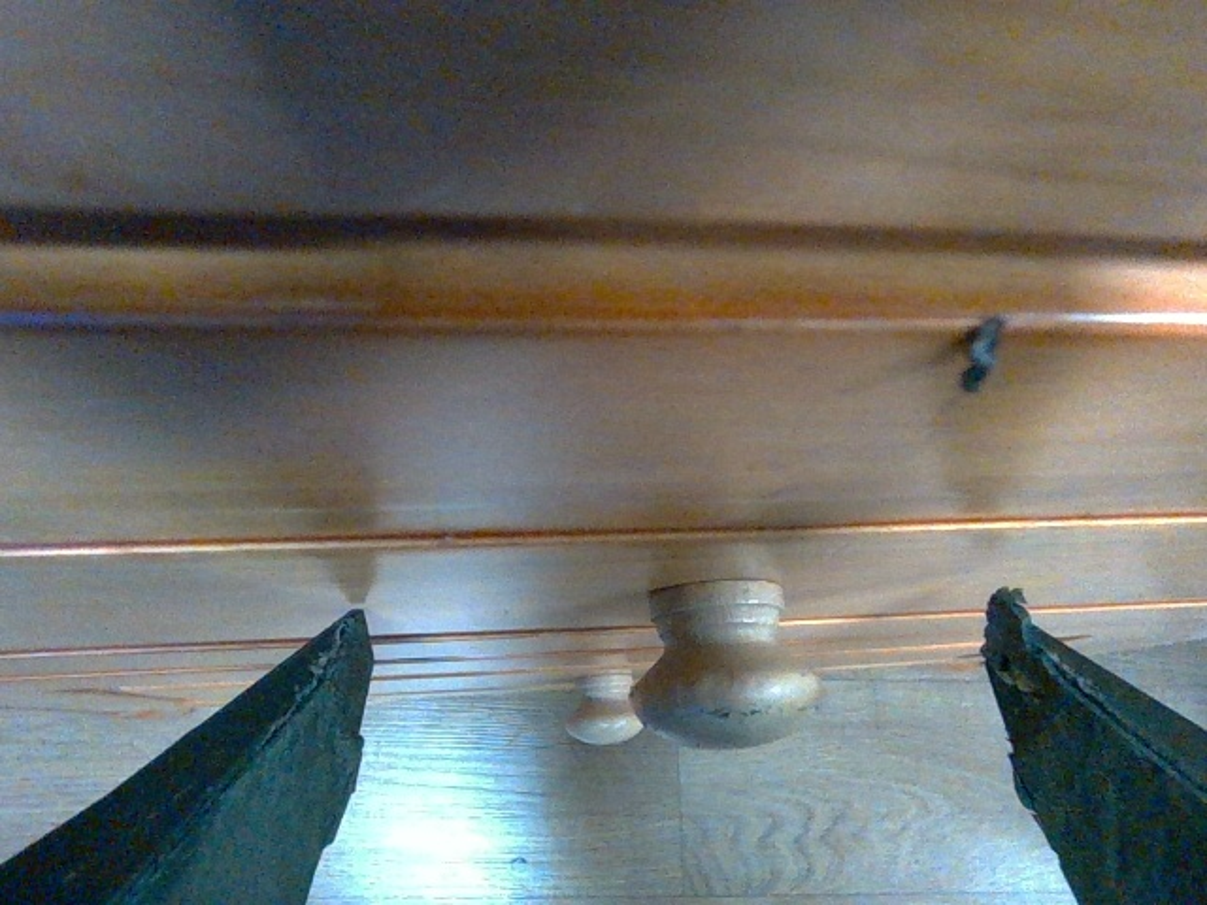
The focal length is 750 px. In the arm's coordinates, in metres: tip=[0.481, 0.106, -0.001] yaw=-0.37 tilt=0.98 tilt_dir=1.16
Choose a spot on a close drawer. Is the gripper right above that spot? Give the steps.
Close drawer: pixel (568, 434)
Where the gripper would land: (663, 629)
Error right in the image: about -0.014 m
Error up in the image: about 0.004 m
Image right, in the arm's axes = (cos(yaw), sin(yaw)) = (cos(-0.37), sin(-0.37)) = (0.932, -0.362)
Image up, in the arm's axes = (-sin(yaw), cos(yaw)) = (0.362, 0.932)
Move = error right * image right + error up * image up = -0.014 * (0.932, -0.362) + 0.004 * (0.362, 0.932) = (-0.012, 0.009) m
New position = tip + move = (0.481, 0.106) + (-0.012, 0.009) = (0.469, 0.115) m
Length of the move = sqrt((-0.012)^2 + 0.009^2) = 0.015 m
Lined up (within 0.02 m)? 0.015 < 0.02, so yes
